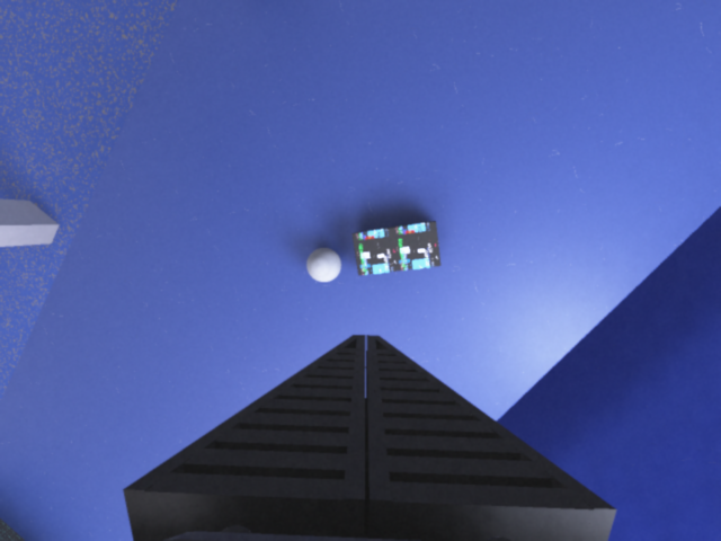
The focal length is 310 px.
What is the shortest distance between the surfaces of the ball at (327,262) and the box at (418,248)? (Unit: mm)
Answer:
27 mm
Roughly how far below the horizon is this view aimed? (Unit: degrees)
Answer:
76 deg
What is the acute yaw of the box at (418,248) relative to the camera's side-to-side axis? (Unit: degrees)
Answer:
9 deg
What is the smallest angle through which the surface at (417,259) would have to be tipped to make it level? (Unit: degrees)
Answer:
0 deg
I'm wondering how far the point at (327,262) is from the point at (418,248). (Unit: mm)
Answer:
128 mm
